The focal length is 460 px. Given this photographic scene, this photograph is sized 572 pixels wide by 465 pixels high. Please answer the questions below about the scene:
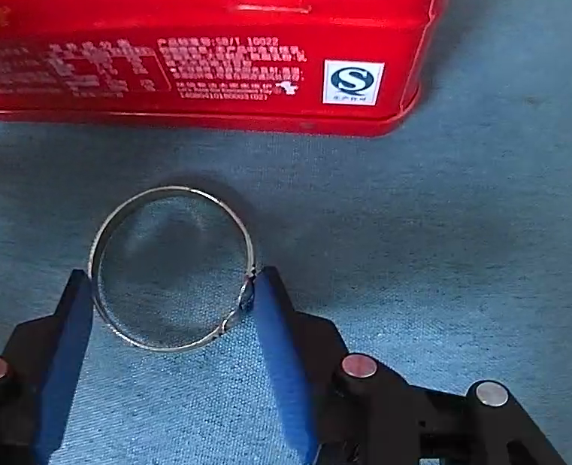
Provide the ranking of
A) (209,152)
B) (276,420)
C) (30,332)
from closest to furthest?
1. (30,332)
2. (276,420)
3. (209,152)

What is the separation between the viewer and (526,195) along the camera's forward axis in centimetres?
13.4

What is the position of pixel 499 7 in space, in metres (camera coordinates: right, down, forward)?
(0.089, -0.081, 0.152)

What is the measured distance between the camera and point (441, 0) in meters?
0.086

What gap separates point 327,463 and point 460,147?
10.4 cm

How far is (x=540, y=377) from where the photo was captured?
4.75 inches

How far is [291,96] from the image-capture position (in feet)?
0.396

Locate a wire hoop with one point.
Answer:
[174,270]

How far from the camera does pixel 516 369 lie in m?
0.122

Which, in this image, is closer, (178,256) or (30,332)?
(30,332)

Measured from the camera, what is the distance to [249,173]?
13.9 centimetres

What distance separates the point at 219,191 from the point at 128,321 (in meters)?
0.048

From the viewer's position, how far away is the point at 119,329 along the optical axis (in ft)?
0.416

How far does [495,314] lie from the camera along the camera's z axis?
0.126m

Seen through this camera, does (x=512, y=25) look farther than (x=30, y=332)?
Yes

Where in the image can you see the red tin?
(98,71)

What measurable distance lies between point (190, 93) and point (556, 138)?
124 millimetres

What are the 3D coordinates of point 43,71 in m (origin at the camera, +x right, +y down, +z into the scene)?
(-0.068, -0.045, 0.112)

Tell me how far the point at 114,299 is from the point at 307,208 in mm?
63
